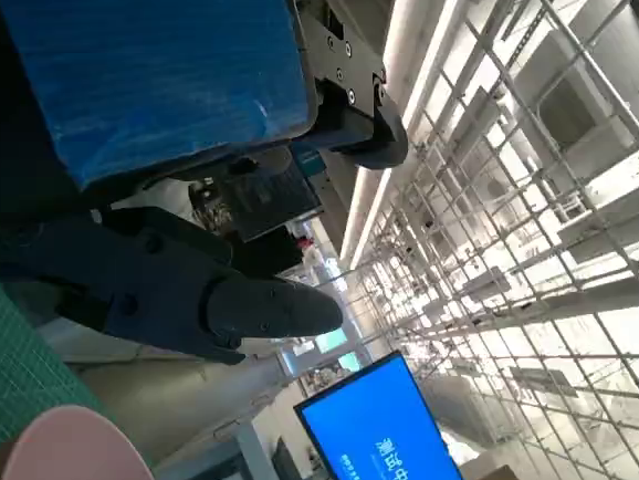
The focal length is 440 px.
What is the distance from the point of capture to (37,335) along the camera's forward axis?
18.35 inches

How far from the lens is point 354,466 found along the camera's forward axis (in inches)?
42.59

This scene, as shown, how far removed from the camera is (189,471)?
41.47 inches

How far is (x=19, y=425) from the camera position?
374 mm

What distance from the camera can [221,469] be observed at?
1.031 meters

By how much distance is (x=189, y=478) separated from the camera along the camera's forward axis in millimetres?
1045

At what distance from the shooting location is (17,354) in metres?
0.417

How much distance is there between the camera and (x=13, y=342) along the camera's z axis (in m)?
0.421

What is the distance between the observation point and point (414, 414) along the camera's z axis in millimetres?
1144
